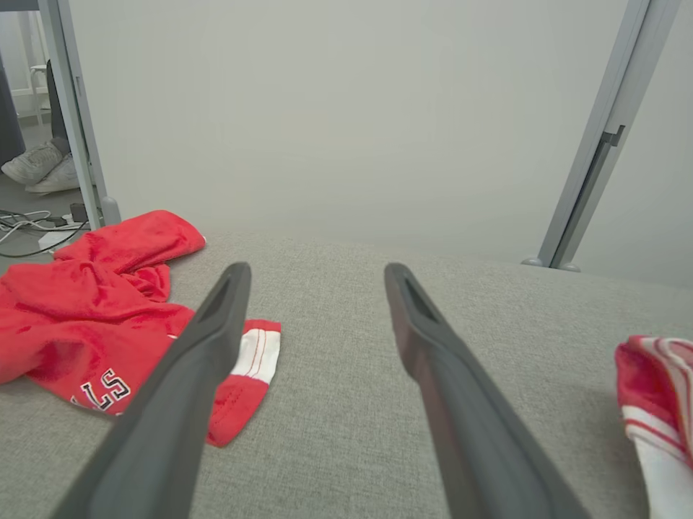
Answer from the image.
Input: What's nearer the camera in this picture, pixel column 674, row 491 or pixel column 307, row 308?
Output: Pixel column 674, row 491
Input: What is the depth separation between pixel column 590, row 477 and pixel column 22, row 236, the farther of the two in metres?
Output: 0.883 m
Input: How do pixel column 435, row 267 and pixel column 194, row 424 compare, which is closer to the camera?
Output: Pixel column 194, row 424
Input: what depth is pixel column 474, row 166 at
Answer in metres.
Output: 0.647 m
